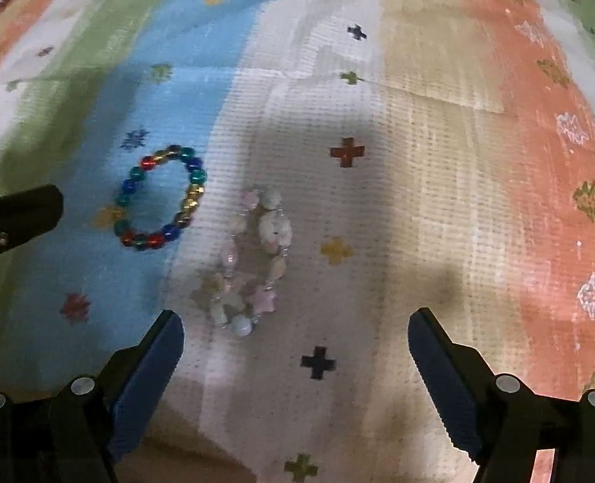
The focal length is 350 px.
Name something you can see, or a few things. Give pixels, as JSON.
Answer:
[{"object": "pale bracelet", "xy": [249, 257]}]

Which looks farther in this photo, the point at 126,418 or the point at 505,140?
the point at 505,140

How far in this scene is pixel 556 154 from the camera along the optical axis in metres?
0.195

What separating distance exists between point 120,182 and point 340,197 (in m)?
0.139

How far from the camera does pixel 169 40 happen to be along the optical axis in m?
0.240

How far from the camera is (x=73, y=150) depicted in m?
0.208

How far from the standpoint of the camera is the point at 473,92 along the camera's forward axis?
0.211 metres

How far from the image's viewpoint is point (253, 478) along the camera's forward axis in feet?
0.464

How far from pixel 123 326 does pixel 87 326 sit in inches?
1.03

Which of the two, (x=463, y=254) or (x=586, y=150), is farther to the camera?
(x=586, y=150)

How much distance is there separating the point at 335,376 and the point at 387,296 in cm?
4.7

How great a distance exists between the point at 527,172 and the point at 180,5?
12.98 inches

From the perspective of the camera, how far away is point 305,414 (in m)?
0.150

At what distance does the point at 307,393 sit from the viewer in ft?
0.503

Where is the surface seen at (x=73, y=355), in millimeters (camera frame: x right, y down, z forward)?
(-130, 67, 161)

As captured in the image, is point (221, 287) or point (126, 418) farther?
point (221, 287)

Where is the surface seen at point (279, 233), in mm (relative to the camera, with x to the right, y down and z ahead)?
(-10, -4, 179)

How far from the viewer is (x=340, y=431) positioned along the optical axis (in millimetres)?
146
